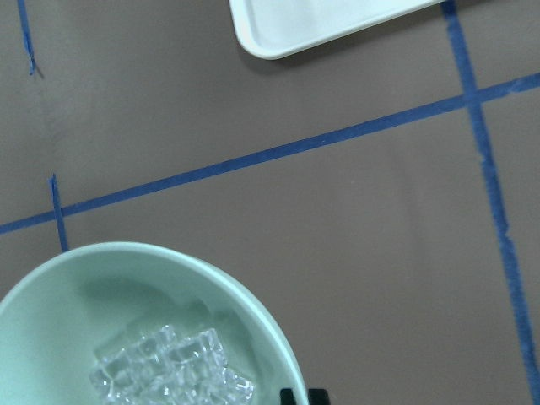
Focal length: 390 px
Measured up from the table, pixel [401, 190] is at zero centimetres.
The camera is thirty-two centimetres above the table.
